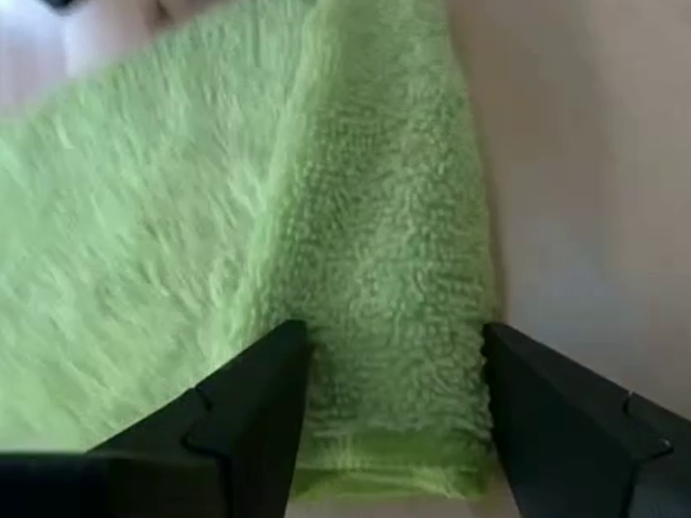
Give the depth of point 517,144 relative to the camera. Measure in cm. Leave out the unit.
12.2
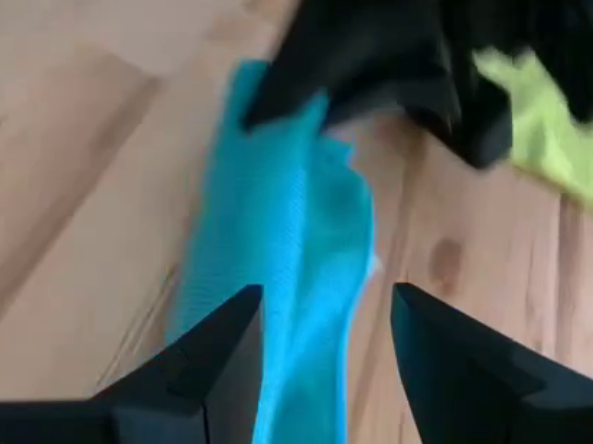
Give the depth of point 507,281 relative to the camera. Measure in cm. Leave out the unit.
23.9
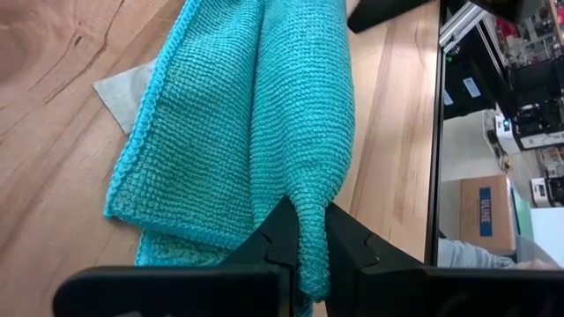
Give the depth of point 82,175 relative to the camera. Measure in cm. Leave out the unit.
10.0
